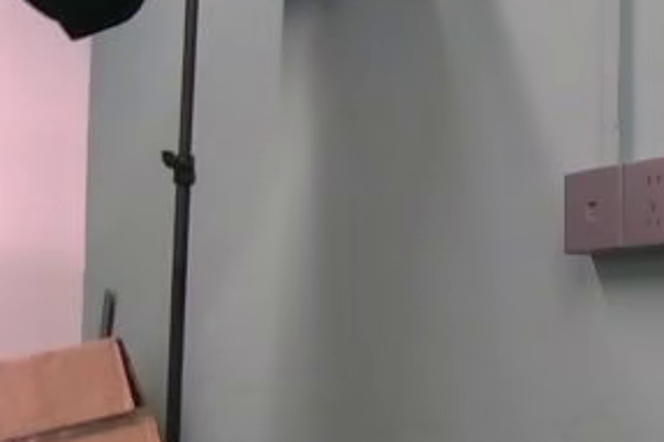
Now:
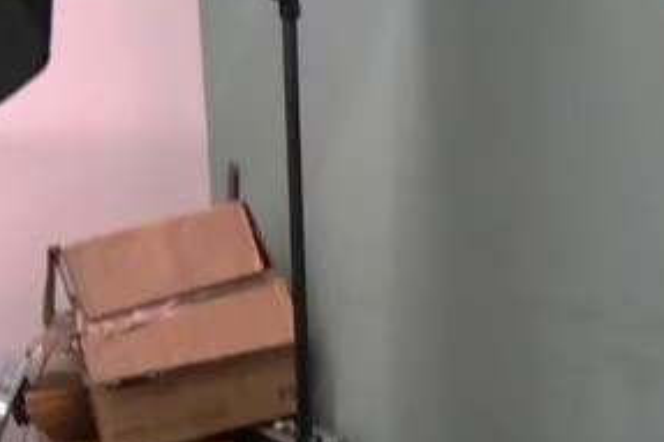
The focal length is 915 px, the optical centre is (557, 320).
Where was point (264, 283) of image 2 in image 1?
[134, 423]
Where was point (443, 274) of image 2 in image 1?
[320, 430]
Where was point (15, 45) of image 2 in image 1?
out of view
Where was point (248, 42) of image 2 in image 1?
[137, 176]
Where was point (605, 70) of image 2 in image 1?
[487, 256]
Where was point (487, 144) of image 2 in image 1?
[371, 309]
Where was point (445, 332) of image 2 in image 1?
out of view
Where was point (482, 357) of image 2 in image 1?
out of view
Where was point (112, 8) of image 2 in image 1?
out of view
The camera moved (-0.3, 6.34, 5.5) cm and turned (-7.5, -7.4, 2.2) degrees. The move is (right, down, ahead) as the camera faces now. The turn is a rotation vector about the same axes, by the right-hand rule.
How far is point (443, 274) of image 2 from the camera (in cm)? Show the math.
In image 1: (320, 430)
Lens distortion: small
Without the rotation = (320, 430) rotated by (7.5, 7.4, -2.2) degrees = (446, 315)
Parallax in y = 315 - 274 = 41 px
Pixels from centre = 315 - 320 = -5 px
Depth = (focal length × move down - pixels from centre × move ahead) / parallax = (915 × 6.34 - (-5) × 5.5) / 41 = (5801.1 - (-27.5)) / 41 = 5828.6 / 41 = 142.2 cm
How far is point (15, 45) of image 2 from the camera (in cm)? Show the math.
In image 1: out of view, so can't triangulate
Depth by eye ≈ 114.9 cm
